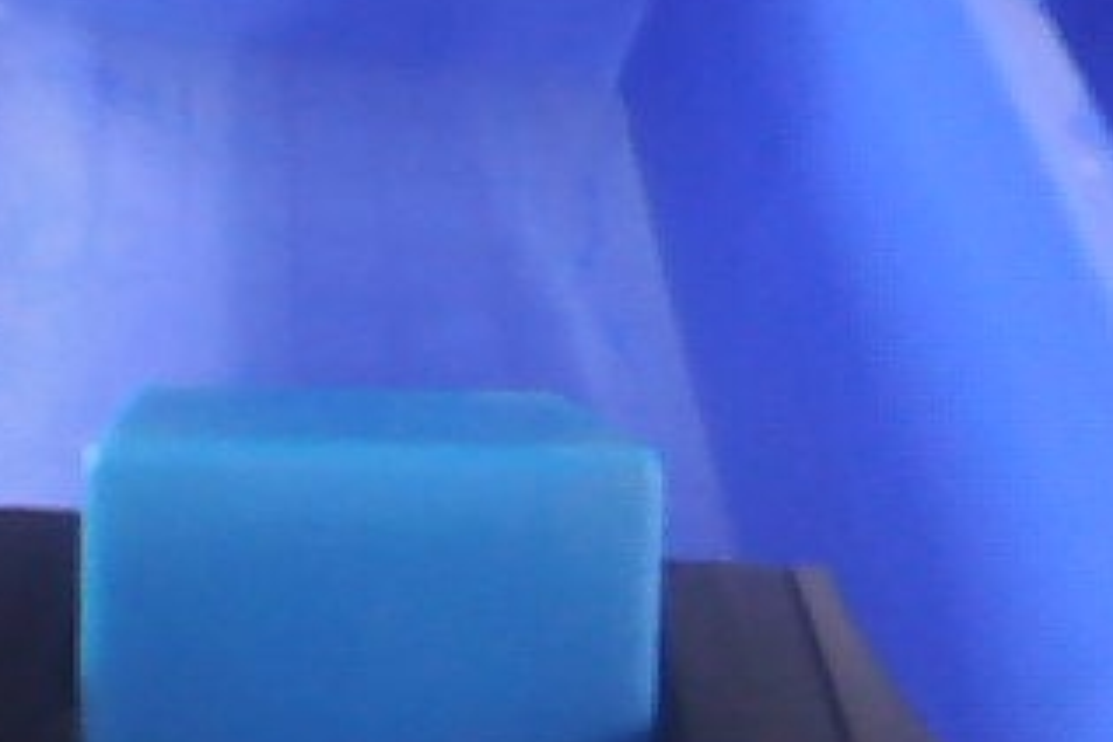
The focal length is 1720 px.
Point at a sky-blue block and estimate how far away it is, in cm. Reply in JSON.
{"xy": [372, 614], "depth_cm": 9.5}
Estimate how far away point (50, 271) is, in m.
0.51
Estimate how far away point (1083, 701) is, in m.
0.33
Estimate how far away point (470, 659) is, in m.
0.10
